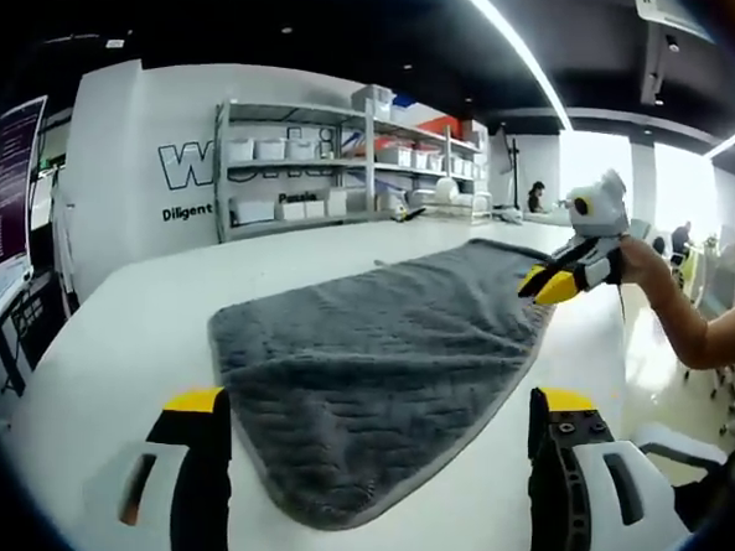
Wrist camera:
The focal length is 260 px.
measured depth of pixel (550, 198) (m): 4.83
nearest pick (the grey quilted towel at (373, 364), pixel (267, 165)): grey quilted towel at (373, 364)
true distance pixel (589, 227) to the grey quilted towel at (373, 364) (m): 0.29
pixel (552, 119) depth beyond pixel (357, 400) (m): 3.75
